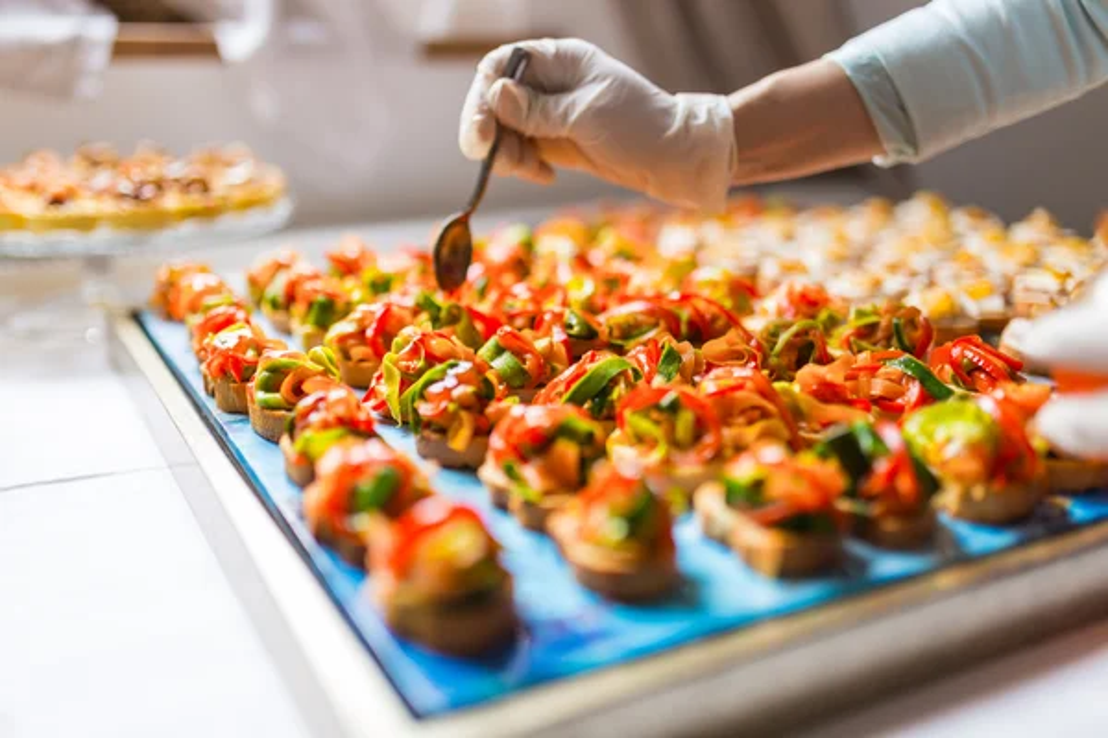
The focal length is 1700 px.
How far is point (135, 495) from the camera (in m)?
0.909
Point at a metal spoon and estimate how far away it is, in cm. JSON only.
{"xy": [458, 224], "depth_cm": 107.9}
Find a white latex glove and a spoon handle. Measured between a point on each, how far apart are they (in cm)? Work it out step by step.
White latex glove: pixel (599, 124), depth ≈ 106.4 cm
Spoon handle: pixel (492, 155), depth ≈ 105.8 cm
Offset in the image plane ≈ 7.0 cm
Depth offset = 106.4 − 105.8 = 0.6 cm
Total distance = √(offset in the image plane² + depth offset²) = √(7.0² + 0.6²) = 7.0 cm
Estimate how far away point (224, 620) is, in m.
0.791
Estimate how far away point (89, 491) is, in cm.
91.4
